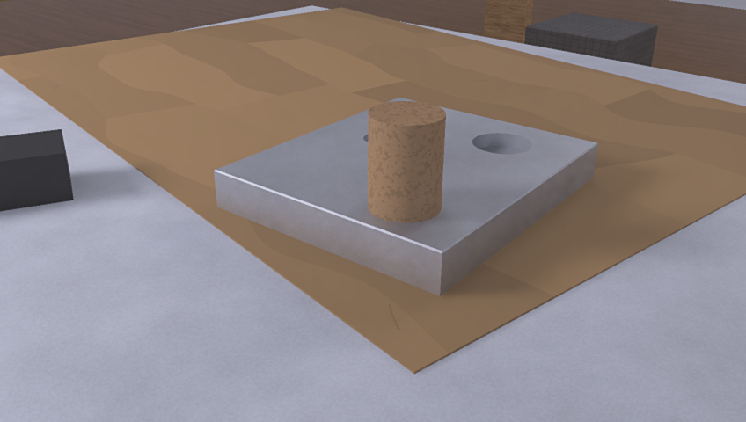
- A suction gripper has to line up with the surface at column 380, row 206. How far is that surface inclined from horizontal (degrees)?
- 90°
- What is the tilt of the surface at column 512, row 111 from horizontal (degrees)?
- 0°
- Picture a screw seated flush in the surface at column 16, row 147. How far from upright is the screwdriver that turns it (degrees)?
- 0°
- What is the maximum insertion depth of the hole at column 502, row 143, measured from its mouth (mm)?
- 6 mm
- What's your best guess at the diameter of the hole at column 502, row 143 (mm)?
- 24 mm
